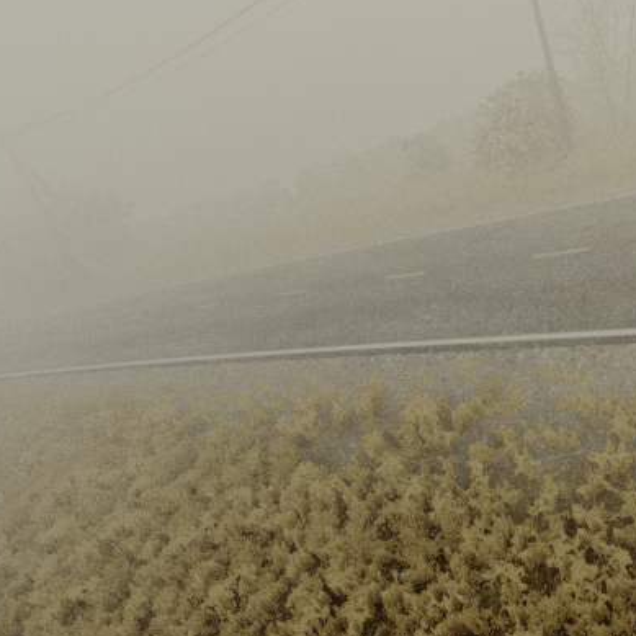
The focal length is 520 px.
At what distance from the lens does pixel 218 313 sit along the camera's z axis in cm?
2156

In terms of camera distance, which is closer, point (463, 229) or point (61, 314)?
point (463, 229)

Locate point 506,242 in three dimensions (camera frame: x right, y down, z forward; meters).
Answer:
(5.76, -2.33, 15.16)

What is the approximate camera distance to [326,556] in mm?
8716

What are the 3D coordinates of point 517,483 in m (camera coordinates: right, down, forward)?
(3.19, 2.60, 8.13)

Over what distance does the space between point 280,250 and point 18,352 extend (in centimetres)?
1516

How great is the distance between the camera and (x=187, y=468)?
13.3m

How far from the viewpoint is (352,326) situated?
1512 cm

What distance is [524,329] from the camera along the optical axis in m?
11.1

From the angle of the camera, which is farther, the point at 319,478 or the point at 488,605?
the point at 319,478

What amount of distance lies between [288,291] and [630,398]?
1354cm

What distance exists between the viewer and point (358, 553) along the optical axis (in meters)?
8.31

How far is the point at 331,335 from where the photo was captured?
1526 centimetres

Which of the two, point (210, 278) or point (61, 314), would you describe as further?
point (61, 314)

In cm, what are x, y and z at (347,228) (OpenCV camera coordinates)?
(150, -434, 2457)

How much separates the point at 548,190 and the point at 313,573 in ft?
49.1

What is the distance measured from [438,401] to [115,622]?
659cm

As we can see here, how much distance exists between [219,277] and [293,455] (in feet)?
56.7

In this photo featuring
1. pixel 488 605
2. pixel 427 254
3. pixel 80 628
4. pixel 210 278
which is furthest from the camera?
pixel 210 278

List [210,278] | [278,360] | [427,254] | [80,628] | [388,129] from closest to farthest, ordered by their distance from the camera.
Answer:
[80,628]
[278,360]
[427,254]
[210,278]
[388,129]

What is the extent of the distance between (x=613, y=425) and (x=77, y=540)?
10.7 metres
